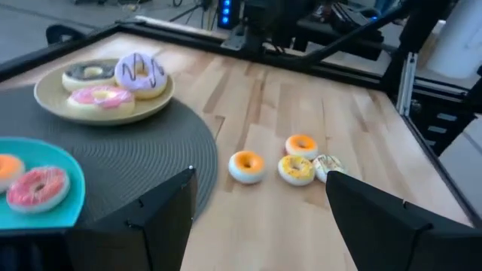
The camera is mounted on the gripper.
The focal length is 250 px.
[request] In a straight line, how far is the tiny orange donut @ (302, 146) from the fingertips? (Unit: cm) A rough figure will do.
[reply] Roughly 27 centimetres.
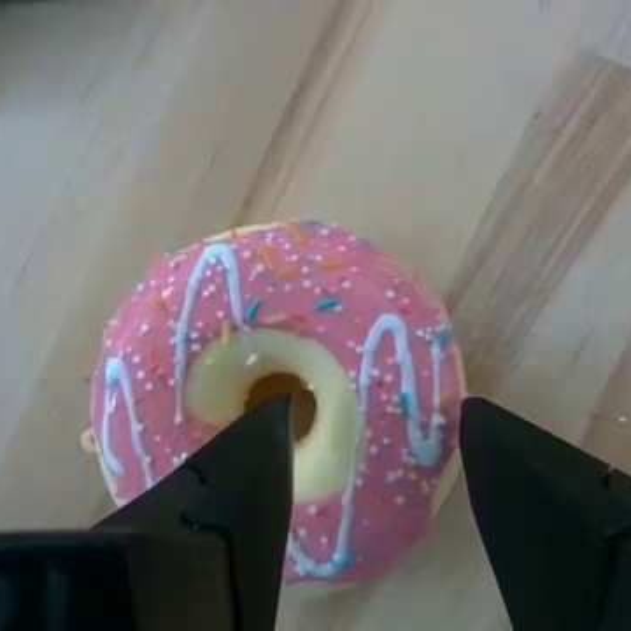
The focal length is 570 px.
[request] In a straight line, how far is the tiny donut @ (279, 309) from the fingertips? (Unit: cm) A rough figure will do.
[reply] Roughly 3 centimetres.
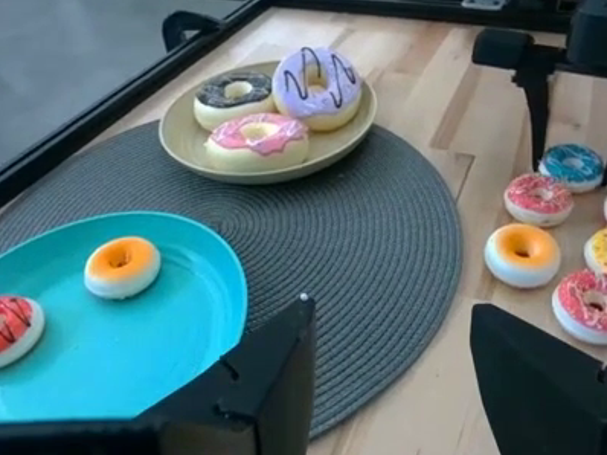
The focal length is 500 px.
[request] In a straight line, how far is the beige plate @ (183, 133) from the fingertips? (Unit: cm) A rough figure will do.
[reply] Roughly 40 centimetres.
